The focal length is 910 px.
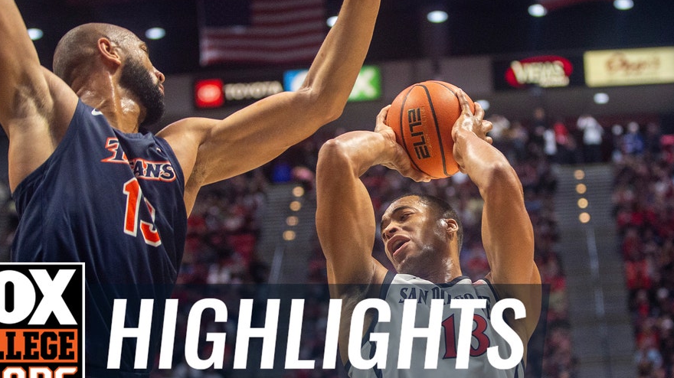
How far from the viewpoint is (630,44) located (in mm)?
21030

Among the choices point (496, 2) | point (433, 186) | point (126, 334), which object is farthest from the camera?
point (496, 2)

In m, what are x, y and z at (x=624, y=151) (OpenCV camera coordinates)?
(5.91, -0.78, 18.63)

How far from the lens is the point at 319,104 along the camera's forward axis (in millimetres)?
2827

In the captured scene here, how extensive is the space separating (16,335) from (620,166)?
16.5 m

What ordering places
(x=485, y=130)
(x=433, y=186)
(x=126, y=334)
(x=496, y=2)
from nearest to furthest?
(x=126, y=334) < (x=485, y=130) < (x=433, y=186) < (x=496, y=2)

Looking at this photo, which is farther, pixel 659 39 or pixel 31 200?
pixel 659 39

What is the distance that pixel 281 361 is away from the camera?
13534 mm

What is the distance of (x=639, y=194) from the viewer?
16664 mm

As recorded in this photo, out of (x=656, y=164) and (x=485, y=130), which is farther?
(x=656, y=164)

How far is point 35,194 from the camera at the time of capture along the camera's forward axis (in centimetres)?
231

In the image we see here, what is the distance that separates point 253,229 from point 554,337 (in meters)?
6.19

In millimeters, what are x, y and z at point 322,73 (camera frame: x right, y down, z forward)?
(-46, -357, 2814)

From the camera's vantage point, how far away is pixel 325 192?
3436 mm

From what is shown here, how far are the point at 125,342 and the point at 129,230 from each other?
0.29 meters

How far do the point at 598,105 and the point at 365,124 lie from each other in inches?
230

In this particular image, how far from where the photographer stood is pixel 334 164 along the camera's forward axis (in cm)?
341

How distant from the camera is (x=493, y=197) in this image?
3.38 metres

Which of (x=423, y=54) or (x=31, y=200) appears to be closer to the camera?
(x=31, y=200)

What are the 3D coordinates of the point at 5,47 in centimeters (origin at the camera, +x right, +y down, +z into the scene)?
(-81, -35, 223)

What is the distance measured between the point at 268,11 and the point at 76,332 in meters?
12.7

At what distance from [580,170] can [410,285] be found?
15.4 m

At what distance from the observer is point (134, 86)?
2713 mm
